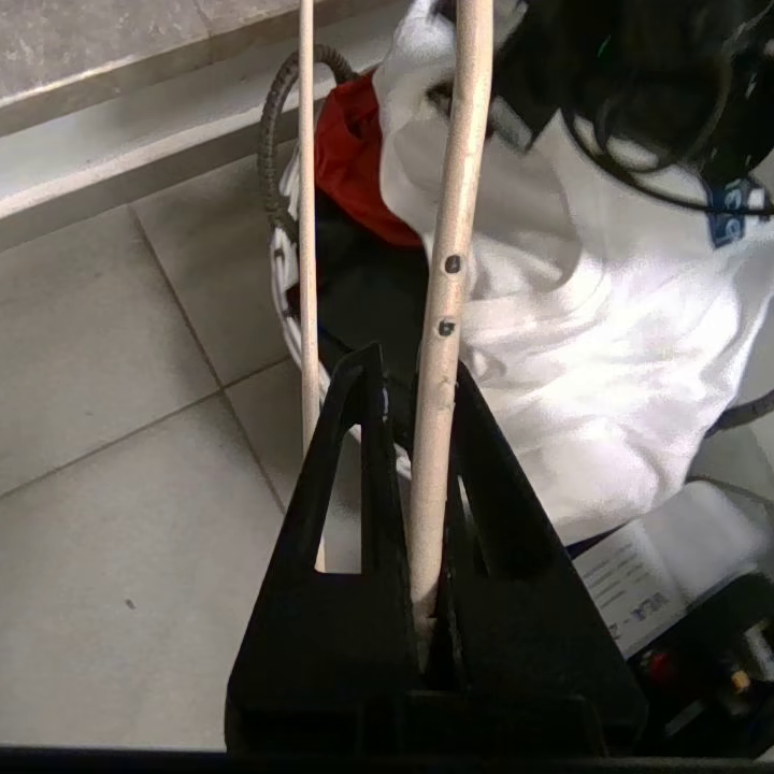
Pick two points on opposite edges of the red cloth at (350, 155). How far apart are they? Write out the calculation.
True span ≈ 10.5 cm
Edges: (332, 91), (374, 233)
Span in the image = sqrt((374 - 332)^2 + (233 - 91)^2) = 148 px
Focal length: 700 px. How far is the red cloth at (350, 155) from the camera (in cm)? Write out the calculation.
Depth = focal length * true span / span in the image = 700 * 10.5 / 148 = 49.7 cm
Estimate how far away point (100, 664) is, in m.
0.76
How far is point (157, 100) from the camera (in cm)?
64.6
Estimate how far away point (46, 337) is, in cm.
77.8
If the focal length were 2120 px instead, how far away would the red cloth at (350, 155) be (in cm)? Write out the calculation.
Depth = focal length * true span / span in the image = 2120 * 10.5 / 148 = 150.4 cm
